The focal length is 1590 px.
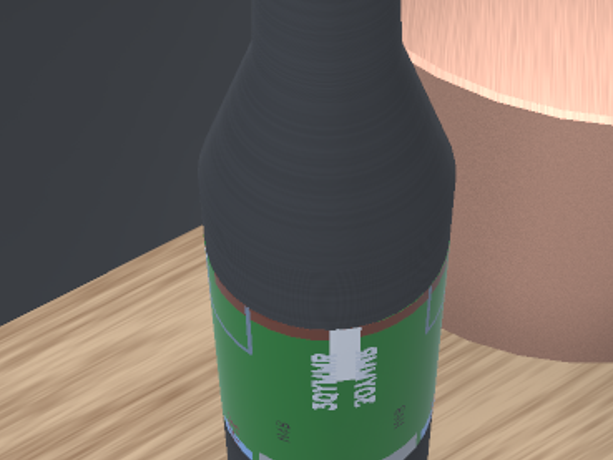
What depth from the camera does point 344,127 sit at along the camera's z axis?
0.333 m

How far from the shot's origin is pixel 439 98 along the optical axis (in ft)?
1.395

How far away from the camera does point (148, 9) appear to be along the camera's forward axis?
60.0cm

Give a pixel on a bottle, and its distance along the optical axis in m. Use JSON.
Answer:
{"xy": [326, 198], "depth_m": 0.342}

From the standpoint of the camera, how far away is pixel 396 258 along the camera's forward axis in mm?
355

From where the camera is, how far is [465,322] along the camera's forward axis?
1.637ft

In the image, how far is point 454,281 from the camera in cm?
48.5

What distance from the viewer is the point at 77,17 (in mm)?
598

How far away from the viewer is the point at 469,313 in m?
0.494
